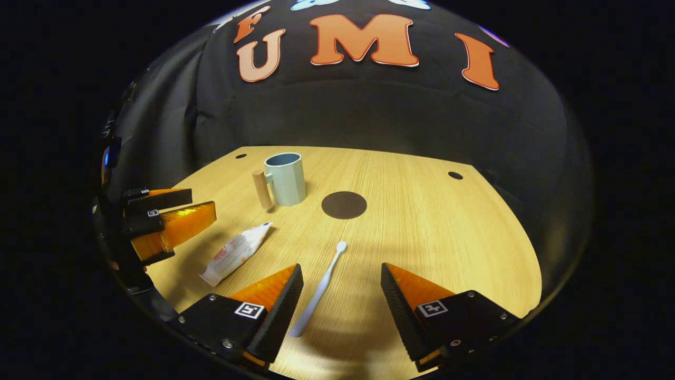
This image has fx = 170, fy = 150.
the spot at pixel <463, 108> distance from viewpoint (millimeters): 374
the spot at pixel <293, 300> distance from viewpoint (millimeters): 102
the spot at pixel <220, 266> distance from viewpoint (millimeters): 177
the spot at pixel <313, 137> distance from viewpoint (millimeters): 644
the spot at pixel <437, 306> distance from viewpoint (millimeters): 58
